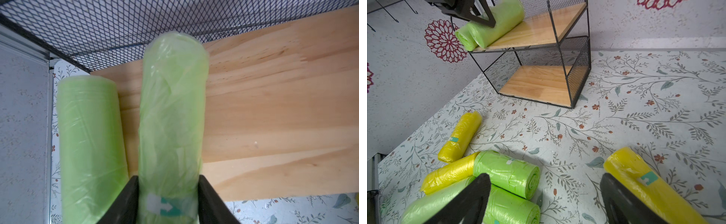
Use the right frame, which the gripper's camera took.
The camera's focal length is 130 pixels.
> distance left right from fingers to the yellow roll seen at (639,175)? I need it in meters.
0.122 m right
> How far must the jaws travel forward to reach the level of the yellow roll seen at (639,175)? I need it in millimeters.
50 mm
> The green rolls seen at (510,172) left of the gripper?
Yes
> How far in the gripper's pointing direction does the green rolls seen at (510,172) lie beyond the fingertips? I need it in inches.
3.4 in
